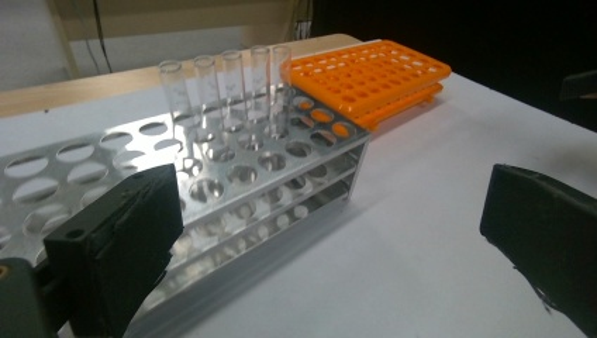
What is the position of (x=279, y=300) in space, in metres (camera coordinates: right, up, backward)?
(-0.013, -0.088, -0.205)

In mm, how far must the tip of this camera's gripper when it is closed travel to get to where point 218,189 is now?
85

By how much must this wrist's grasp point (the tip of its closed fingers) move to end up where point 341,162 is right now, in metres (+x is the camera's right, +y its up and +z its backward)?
(0.025, 0.007, -0.139)

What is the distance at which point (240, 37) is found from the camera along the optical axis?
2.252 m

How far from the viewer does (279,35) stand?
1880 mm

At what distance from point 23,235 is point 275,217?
14.0 cm

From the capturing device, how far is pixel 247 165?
0.191 metres

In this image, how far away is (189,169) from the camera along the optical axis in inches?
7.17

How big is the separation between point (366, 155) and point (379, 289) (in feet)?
0.517

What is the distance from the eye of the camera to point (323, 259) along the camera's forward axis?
0.765 feet

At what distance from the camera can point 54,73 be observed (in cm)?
170.2

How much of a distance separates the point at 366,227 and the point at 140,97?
303 mm

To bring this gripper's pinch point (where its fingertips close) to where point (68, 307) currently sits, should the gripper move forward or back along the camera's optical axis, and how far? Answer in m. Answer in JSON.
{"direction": "back", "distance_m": 0.054}

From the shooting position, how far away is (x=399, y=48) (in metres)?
0.479

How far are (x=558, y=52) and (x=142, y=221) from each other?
3.853 feet

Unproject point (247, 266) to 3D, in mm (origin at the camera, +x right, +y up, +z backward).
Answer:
(-37, -71, -220)

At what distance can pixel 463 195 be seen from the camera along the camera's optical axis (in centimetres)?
31.1

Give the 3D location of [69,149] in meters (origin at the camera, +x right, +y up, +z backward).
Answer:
(-0.140, 0.012, -0.186)

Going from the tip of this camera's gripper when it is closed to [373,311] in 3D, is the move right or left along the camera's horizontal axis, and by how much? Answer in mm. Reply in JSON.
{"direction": "right", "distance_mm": 42}

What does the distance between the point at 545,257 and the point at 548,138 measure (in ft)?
1.484

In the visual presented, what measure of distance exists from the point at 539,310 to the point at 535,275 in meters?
0.204

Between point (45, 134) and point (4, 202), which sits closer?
point (4, 202)

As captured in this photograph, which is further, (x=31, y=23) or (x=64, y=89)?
(x=31, y=23)

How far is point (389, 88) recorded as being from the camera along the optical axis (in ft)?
1.211

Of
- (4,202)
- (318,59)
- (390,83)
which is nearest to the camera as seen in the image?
(4,202)

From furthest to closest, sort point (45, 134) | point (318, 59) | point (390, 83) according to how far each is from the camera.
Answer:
point (318, 59) → point (390, 83) → point (45, 134)

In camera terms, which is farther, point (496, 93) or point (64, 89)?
point (496, 93)
